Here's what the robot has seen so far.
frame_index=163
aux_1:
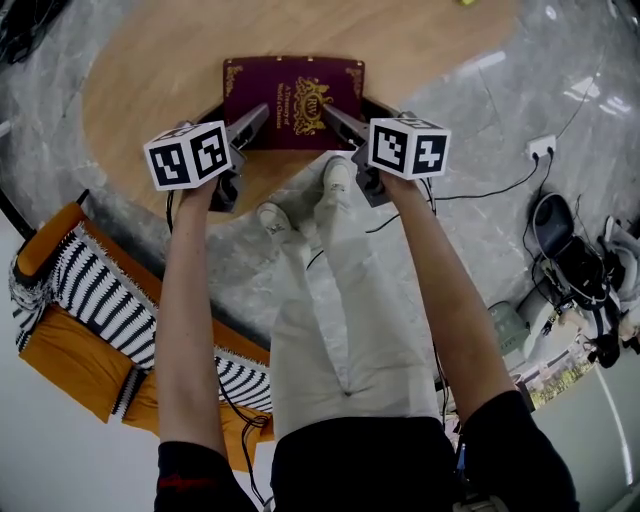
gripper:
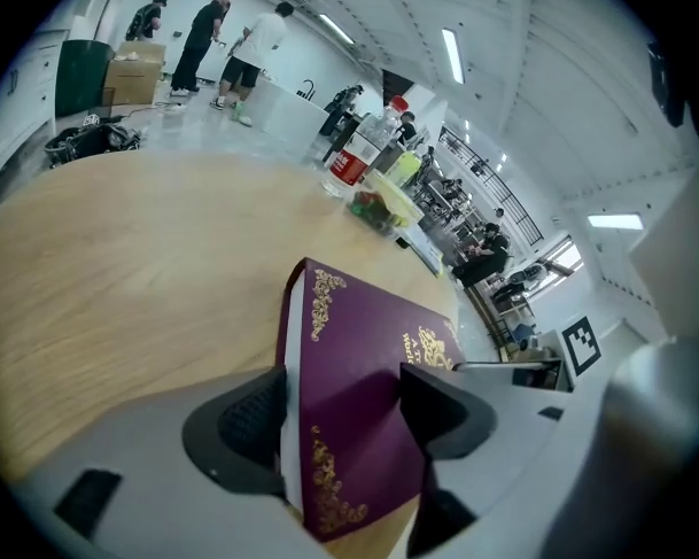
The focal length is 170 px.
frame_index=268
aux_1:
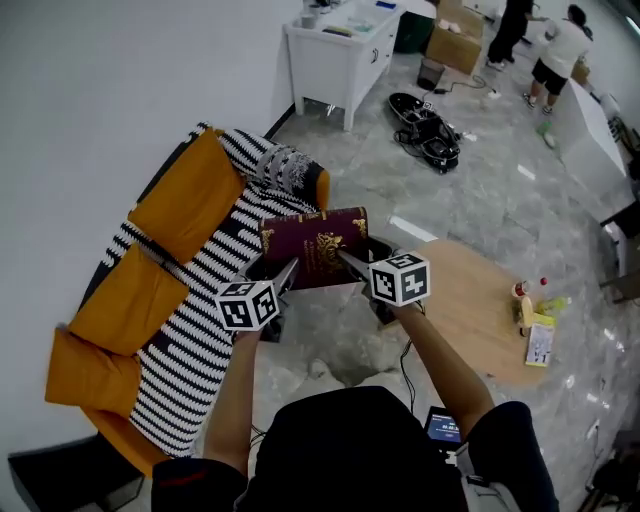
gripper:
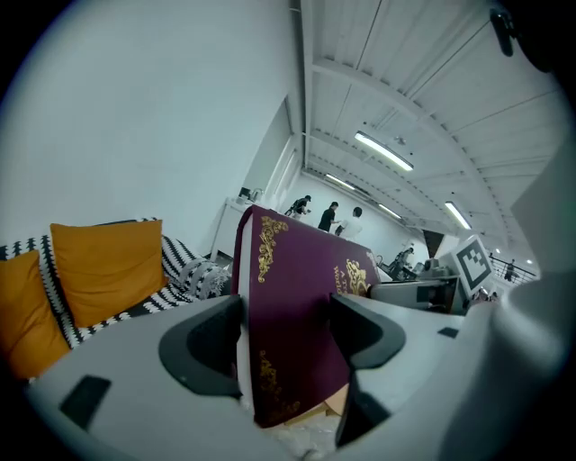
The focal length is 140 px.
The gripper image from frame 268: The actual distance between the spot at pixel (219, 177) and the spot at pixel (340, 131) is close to 265.0 centimetres.
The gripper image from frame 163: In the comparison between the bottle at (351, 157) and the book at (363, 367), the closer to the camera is the book.
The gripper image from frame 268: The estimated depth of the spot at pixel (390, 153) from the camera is 172.9 centimetres.
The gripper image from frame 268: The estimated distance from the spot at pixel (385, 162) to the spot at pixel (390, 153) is 104.8 centimetres.
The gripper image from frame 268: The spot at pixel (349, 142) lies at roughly 261.8 centimetres from the camera.
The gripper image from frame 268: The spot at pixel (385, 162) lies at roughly 254.0 centimetres from the camera.
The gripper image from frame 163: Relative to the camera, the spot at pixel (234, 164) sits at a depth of 19.7 centimetres.
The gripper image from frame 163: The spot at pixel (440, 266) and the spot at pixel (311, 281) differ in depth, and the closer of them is the spot at pixel (311, 281).
